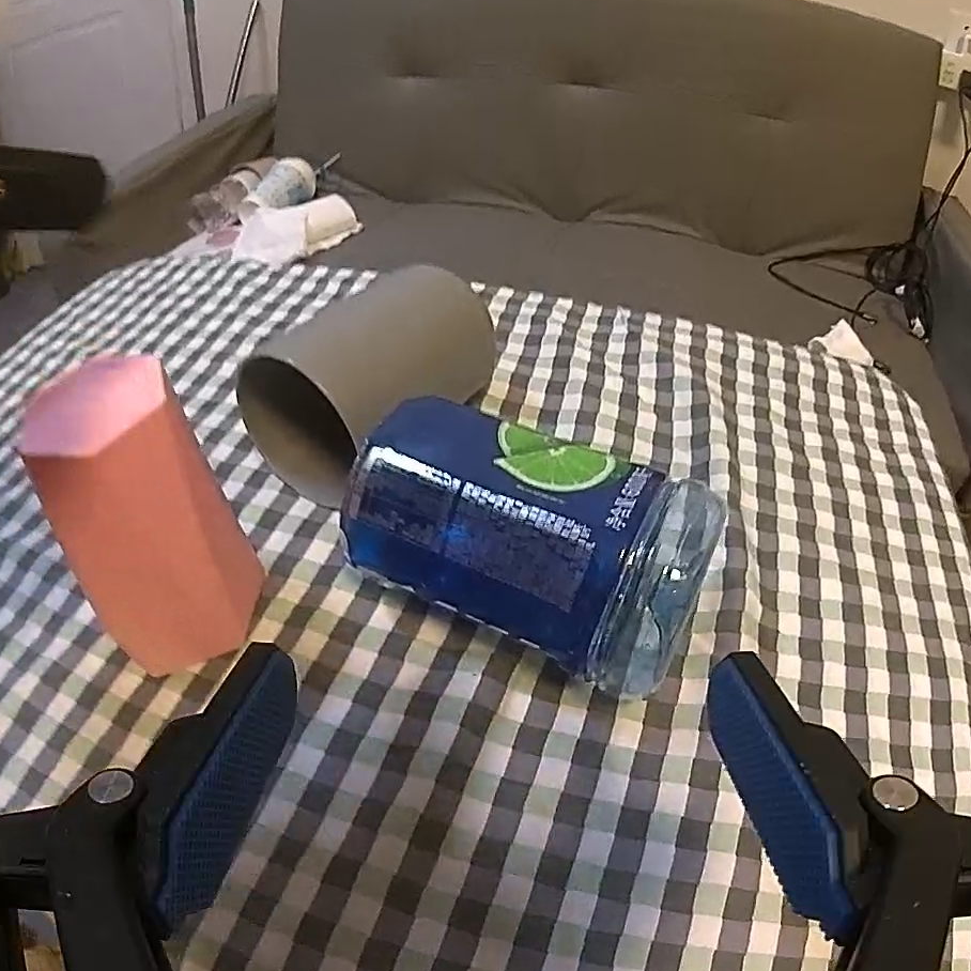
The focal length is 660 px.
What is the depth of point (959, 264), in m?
0.750
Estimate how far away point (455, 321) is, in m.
0.271
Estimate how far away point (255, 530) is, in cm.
25.7
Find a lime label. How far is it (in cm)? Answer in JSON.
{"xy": [533, 527], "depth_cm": 18.1}
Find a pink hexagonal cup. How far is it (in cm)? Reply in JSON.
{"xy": [142, 506], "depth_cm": 16.8}
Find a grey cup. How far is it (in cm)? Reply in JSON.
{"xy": [361, 378], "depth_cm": 23.3}
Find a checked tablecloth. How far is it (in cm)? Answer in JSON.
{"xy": [506, 779], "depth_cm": 18.8}
